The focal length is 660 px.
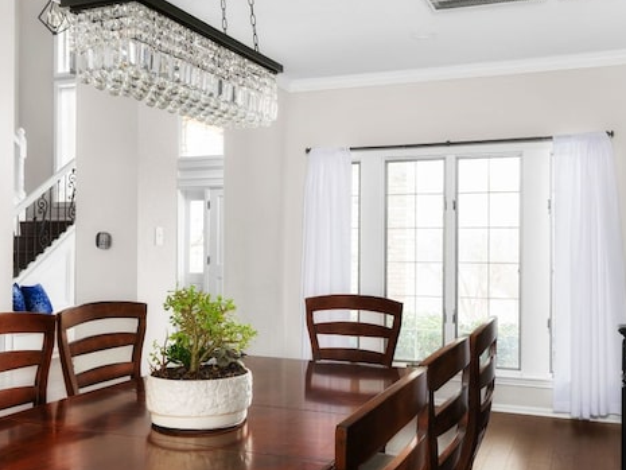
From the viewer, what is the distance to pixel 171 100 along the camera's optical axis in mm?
2396

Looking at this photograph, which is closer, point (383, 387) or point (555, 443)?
point (383, 387)

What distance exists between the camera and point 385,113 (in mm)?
5390

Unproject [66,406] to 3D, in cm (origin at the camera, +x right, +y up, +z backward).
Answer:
(-78, -54, -210)

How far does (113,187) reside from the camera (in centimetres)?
426

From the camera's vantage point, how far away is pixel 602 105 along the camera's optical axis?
4.70m

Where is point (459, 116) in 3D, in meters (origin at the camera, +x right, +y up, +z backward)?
(1.15, 0.93, -5.13)

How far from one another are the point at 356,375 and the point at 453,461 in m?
1.03

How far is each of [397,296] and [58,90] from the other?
6.22 meters

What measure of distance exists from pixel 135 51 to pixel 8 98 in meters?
2.50

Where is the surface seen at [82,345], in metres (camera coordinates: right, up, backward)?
(-0.85, -0.41, -2.48)

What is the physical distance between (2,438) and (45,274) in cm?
576

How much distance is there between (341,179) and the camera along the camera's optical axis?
5.41 meters

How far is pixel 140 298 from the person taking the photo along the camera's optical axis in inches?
164

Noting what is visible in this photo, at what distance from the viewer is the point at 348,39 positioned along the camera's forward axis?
4.49 m

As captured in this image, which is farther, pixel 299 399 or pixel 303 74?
pixel 303 74

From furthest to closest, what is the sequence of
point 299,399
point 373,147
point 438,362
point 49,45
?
point 49,45, point 373,147, point 299,399, point 438,362

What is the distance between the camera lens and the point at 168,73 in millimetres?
2220

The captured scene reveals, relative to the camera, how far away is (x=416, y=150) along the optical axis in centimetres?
526

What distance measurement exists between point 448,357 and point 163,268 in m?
3.20

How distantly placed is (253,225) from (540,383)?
2637mm

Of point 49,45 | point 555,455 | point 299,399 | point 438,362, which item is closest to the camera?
point 438,362
